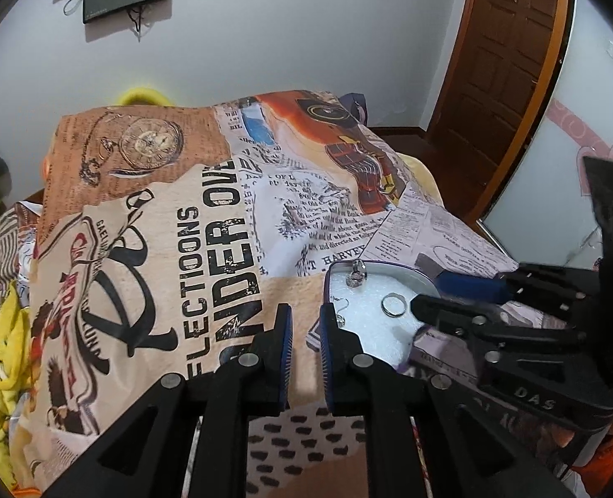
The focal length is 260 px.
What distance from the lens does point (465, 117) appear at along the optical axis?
142.6cm

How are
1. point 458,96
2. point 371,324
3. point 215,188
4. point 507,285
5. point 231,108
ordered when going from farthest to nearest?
point 458,96 > point 231,108 > point 215,188 > point 371,324 > point 507,285

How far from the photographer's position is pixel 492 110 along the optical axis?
3.905 feet

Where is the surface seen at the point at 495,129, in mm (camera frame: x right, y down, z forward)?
(1284, -810, 1237)

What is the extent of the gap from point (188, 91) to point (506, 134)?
1.902 meters

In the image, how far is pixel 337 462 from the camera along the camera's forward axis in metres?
0.127

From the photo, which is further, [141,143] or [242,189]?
[141,143]

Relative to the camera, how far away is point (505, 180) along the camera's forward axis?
34.40 inches

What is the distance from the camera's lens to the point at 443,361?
0.576ft

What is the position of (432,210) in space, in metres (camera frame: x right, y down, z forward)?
(0.175, -0.053, 0.321)

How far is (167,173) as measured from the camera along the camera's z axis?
1.152 ft

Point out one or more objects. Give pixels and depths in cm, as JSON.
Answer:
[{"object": "newspaper-print blanket", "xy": [191, 245], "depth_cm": 22.4}]

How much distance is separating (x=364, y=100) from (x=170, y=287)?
1380 millimetres

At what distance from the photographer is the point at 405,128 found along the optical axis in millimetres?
1831

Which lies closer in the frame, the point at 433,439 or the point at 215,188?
the point at 433,439

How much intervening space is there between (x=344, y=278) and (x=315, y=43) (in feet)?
4.550

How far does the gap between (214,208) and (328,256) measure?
12.7cm

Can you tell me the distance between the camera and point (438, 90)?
1537 millimetres
